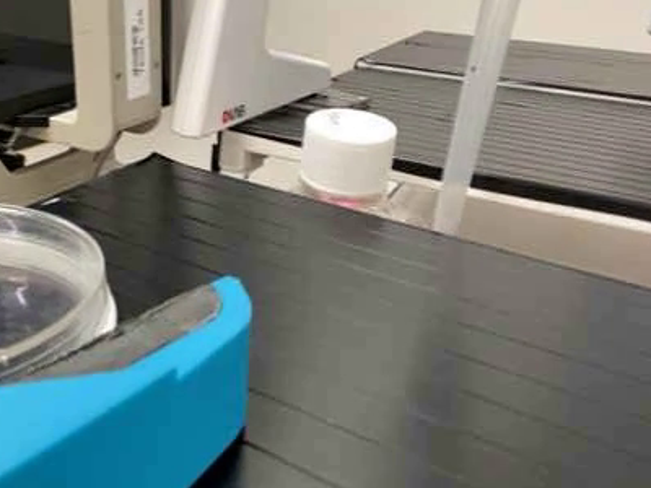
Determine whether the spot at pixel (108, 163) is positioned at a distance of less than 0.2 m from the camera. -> No.
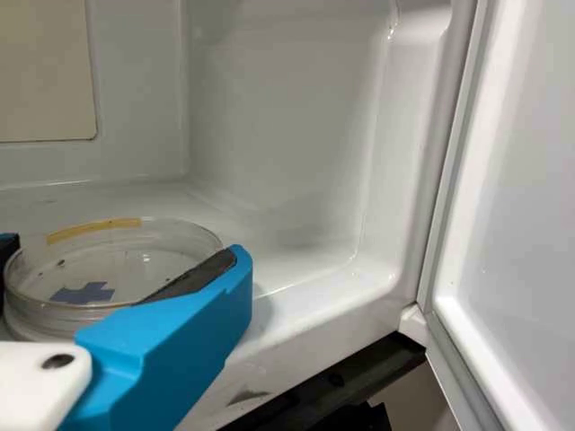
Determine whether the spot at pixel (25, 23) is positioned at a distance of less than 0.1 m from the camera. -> No.
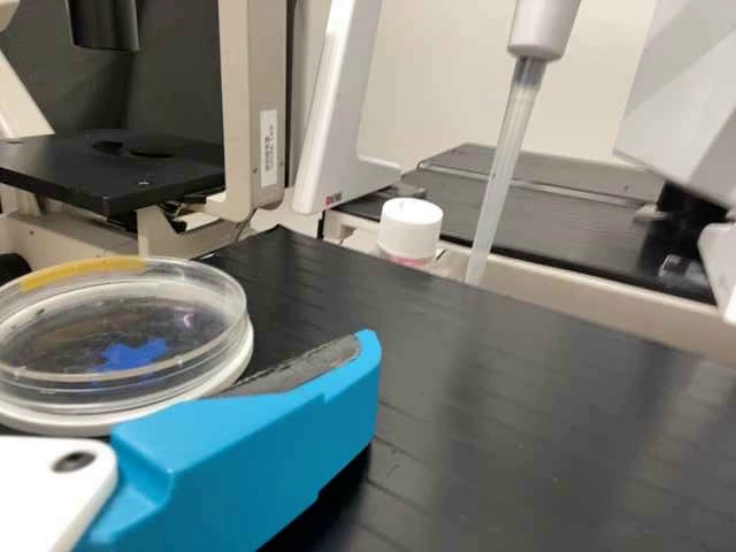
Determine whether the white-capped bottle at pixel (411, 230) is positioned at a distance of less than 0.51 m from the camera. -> Yes.
